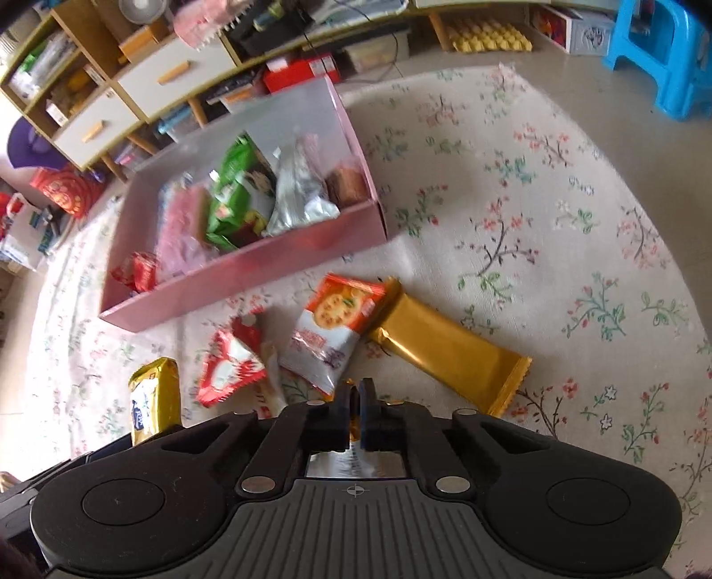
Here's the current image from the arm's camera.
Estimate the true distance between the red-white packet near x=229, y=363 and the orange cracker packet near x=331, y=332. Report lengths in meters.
0.063m

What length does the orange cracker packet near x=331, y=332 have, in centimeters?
7.0cm

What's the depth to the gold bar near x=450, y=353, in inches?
6.9in

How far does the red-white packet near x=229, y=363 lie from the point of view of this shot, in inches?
7.0in

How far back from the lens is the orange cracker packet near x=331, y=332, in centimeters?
19.7cm

